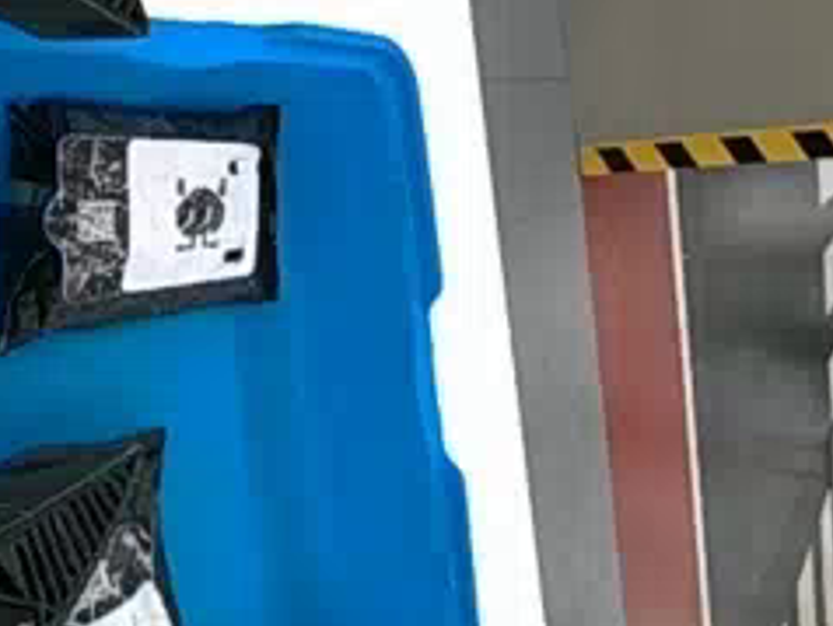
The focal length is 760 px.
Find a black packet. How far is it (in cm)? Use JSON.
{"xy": [141, 239], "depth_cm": 26.7}
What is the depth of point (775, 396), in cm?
459.7
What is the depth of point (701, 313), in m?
3.491
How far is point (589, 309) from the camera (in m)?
2.461
